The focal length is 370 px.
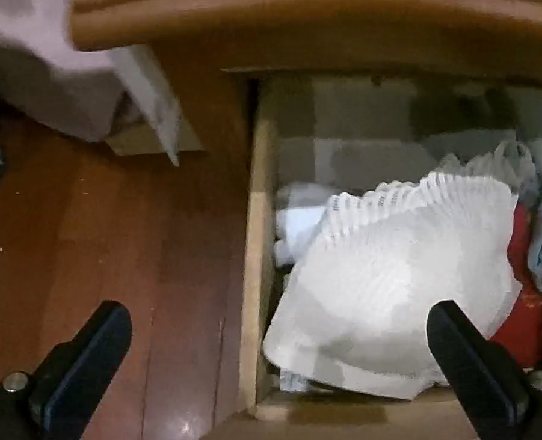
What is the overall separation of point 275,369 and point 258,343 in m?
0.037

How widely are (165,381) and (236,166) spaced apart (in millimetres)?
389

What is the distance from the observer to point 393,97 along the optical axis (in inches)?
13.08

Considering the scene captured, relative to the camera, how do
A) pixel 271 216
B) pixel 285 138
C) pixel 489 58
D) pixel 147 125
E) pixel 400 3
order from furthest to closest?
pixel 147 125
pixel 285 138
pixel 271 216
pixel 489 58
pixel 400 3

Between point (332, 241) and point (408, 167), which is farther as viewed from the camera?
point (408, 167)

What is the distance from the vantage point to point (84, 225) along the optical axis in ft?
2.058

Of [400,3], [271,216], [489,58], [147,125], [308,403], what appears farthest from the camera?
[147,125]

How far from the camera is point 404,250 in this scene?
203 millimetres

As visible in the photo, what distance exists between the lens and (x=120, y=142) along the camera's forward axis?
0.618 m

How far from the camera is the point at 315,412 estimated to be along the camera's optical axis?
195 millimetres

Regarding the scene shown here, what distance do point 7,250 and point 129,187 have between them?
1.052ft

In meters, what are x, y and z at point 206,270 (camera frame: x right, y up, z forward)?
(-0.102, -0.080, 0.572)

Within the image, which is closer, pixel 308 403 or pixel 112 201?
pixel 308 403

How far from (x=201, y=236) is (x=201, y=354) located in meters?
0.189

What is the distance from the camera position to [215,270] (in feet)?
1.872

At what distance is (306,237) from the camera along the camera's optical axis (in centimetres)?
26.3

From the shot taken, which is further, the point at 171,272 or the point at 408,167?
the point at 171,272

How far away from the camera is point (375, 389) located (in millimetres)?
201

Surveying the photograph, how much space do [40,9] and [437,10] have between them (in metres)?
0.537

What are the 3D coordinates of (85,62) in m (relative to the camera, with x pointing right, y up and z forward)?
(-0.260, 0.213, 0.432)

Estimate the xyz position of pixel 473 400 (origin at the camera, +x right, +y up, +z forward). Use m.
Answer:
(0.051, -0.047, 0.076)

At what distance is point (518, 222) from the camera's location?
0.779 ft

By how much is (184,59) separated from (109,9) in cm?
6.6
